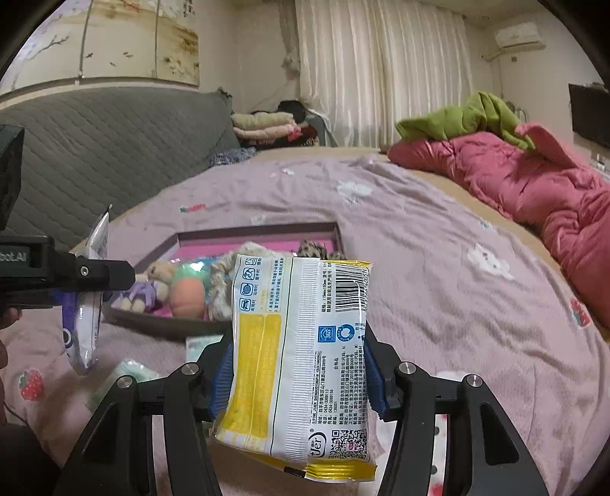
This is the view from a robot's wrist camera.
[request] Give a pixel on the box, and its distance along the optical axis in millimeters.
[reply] <259, 230>, 393 millimetres
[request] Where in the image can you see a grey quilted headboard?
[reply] <114, 152>
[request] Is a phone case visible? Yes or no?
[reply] no
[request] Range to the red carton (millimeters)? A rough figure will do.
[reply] I don't see the red carton anywhere in the frame.
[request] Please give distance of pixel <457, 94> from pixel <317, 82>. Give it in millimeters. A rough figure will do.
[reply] 1795 millimetres
